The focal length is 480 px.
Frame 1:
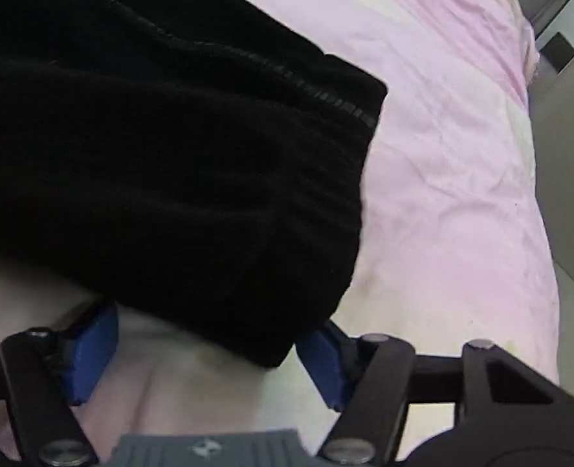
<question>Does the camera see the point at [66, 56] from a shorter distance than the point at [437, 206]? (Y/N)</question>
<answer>Y</answer>
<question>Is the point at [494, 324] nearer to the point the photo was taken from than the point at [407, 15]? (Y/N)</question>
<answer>Y</answer>
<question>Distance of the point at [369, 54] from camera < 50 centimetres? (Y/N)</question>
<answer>Y</answer>
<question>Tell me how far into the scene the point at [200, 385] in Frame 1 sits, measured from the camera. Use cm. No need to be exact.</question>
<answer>Approximately 14 centimetres</answer>
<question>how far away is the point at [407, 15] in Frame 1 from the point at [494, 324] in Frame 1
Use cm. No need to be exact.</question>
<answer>Approximately 38 centimetres</answer>
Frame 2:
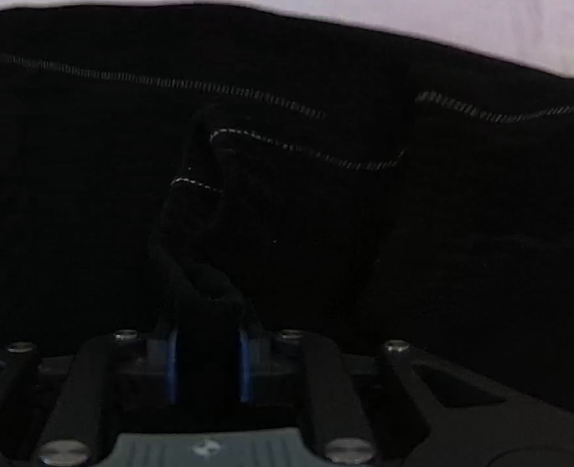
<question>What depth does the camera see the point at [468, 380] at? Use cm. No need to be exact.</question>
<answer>Approximately 8 centimetres</answer>
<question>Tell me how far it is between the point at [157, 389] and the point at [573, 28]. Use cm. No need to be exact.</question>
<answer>Approximately 32 centimetres</answer>
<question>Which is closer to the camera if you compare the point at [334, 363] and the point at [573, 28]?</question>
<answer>The point at [334, 363]</answer>
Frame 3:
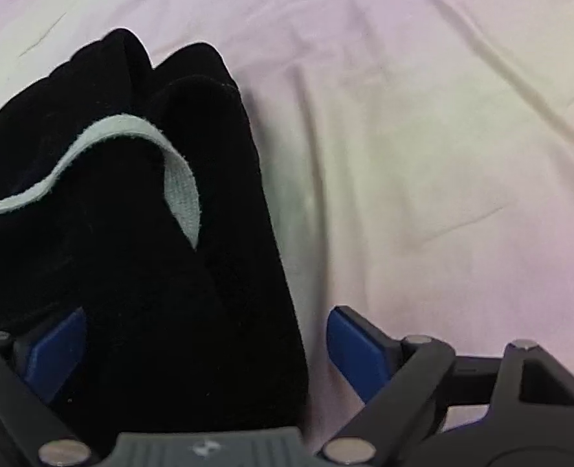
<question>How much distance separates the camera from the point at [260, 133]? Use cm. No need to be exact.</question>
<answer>Approximately 24 centimetres</answer>
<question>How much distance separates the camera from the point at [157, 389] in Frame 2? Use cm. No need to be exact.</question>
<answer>Approximately 9 centimetres</answer>
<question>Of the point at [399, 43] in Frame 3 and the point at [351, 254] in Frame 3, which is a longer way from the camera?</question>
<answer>The point at [399, 43] in Frame 3</answer>
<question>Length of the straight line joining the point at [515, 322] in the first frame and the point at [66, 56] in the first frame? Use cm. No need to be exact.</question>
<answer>Approximately 28 centimetres</answer>
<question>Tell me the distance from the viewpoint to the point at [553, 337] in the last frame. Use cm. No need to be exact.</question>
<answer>Approximately 15 centimetres</answer>
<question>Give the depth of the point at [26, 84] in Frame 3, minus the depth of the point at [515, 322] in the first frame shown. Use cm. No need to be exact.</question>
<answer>18 centimetres</answer>
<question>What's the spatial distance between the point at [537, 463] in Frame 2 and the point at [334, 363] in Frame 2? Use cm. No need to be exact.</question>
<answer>Approximately 4 centimetres</answer>
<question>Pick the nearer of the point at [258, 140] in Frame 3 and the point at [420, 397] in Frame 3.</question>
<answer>The point at [420, 397] in Frame 3</answer>
